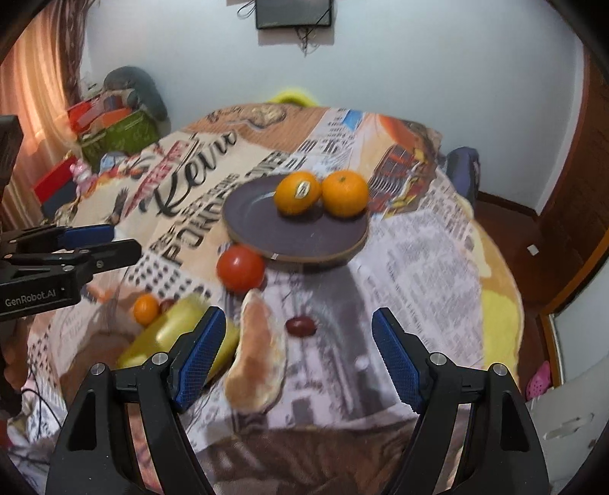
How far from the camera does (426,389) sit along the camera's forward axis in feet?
0.190

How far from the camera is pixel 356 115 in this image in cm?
53.4

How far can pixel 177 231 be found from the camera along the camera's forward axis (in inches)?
11.59

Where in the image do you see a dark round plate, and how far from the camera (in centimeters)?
(267,225), 30.0 centimeters

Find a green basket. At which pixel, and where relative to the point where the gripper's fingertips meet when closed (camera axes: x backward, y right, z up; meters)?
(118, 133), offset (-0.859, -1.097, 0.760)

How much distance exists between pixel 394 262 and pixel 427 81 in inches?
51.06

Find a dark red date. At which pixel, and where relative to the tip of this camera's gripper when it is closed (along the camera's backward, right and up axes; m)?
(301, 326), offset (-0.074, 0.002, -0.030)

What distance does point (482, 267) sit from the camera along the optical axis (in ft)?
0.845

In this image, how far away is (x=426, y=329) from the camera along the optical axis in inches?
7.97

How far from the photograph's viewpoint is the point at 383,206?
0.334m

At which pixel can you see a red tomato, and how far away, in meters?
(240,269), 0.214 meters

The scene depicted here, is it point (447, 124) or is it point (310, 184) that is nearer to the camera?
point (310, 184)

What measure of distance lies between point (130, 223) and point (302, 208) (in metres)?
0.265

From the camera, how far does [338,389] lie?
17.3 cm

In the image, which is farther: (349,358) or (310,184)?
(310,184)

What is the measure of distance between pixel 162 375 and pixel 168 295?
19.0cm

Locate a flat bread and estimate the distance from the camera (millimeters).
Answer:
(259,354), 167 millimeters

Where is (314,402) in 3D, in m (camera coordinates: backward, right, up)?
(-0.165, 0.014, -0.124)

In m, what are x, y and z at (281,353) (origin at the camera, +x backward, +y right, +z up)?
(-0.181, -0.014, -0.083)

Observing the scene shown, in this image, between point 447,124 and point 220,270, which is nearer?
point 220,270

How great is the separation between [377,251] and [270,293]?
0.447 feet

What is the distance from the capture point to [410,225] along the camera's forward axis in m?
0.304
